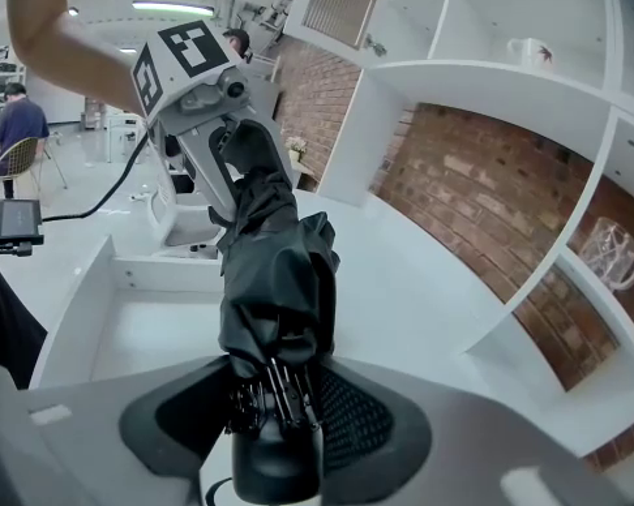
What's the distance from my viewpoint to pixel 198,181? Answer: roughly 152 millimeters
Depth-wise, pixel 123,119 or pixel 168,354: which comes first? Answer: pixel 168,354
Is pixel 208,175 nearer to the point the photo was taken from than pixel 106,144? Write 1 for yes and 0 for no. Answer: 1
